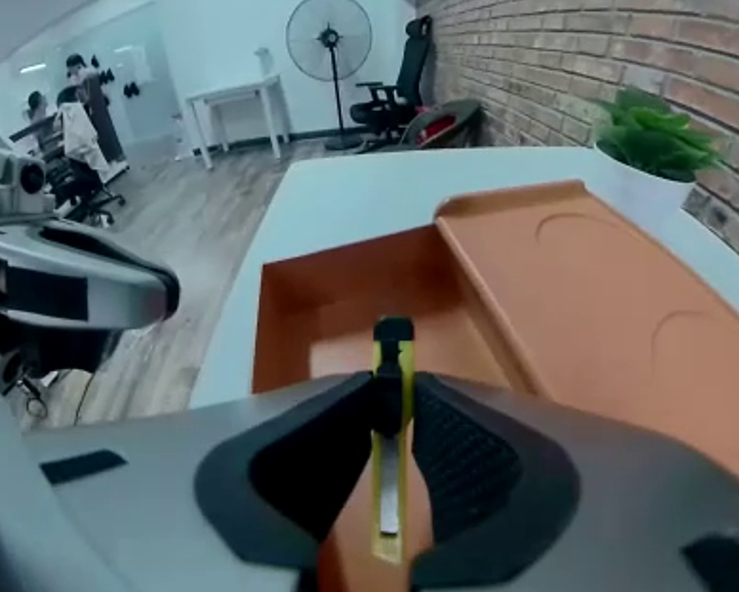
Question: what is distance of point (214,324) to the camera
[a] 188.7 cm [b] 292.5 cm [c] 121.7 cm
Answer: [c]

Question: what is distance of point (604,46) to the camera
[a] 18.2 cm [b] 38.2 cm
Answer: [b]

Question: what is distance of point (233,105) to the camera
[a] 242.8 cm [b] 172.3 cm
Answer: [a]

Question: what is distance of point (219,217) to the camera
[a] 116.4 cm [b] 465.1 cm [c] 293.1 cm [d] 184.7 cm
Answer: [d]

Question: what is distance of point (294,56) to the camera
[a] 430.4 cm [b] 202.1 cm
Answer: [b]

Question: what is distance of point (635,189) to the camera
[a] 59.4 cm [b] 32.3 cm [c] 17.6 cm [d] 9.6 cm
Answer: [c]

